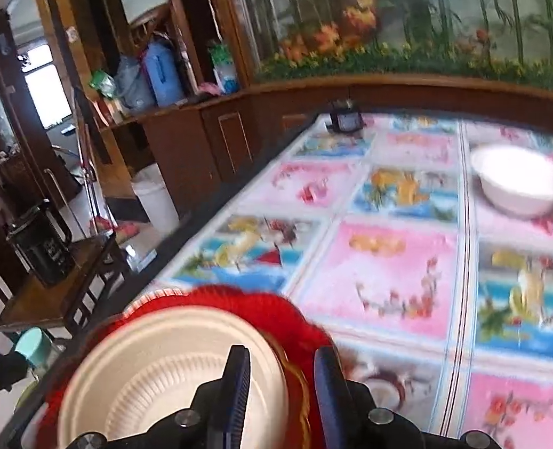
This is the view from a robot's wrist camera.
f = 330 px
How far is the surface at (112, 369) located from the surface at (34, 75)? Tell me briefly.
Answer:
Measured in 3D, the distance from the surface at (112, 369) to the surface at (34, 75) is 520.6 centimeters.
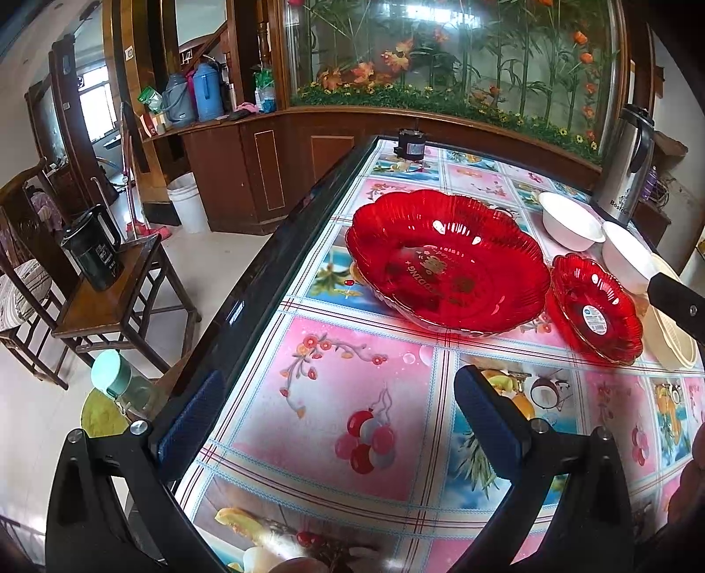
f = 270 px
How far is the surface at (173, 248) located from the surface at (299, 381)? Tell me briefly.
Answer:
Measured in 3D, the distance from the surface at (173, 248) to the surface at (299, 381) is 179.1 centimeters.
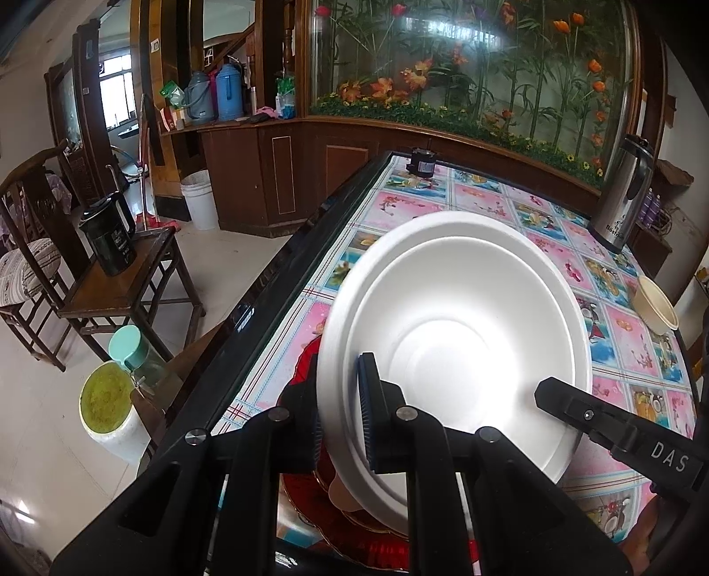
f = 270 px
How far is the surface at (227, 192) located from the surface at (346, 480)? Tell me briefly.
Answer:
Measured in 3D, the distance from the surface at (227, 192) to the surface at (346, 480) is 172.2 centimeters.
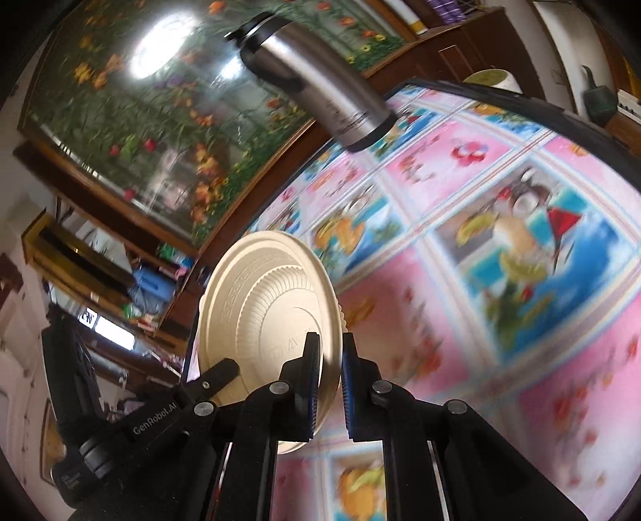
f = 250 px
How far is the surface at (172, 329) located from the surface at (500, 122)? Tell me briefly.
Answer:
Measured in 3D, the distance from the surface at (172, 329) to the surface at (500, 122) is 248.6 centimeters.
